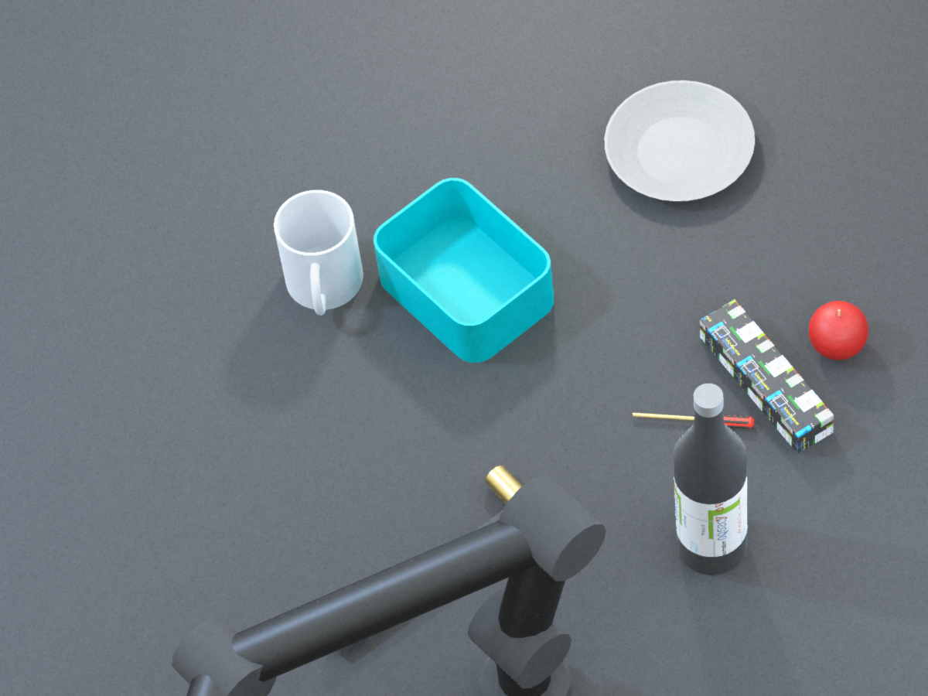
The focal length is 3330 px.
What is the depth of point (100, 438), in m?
3.745
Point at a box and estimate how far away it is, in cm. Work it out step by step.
Pixel: (766, 376)
Opposite edges: (713, 312), (820, 440)
Size in the image = sqrt((820 - 713)^2 + (440 - 312)^2) = 167 px
Real size ≈ 19.3 cm
Distance = focal length * real size / size in the image = 3330 * 19.3 / 167 = 384.8 cm
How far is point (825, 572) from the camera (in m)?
3.582
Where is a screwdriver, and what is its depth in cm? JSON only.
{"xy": [728, 419], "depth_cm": 368.2}
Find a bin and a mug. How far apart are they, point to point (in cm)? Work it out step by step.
Bin: pixel (464, 270), depth ≈ 383.0 cm
Mug: pixel (319, 250), depth ≈ 386.0 cm
Difference across the image ≈ 17.0 cm
Depth difference = 386.0 - 383.0 = 3.0 cm
Distance = sqrt(difference across the image^2 + depth difference^2) = sqrt(17.0^2 + 3.0^2) = 17.3 cm
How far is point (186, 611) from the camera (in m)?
3.615
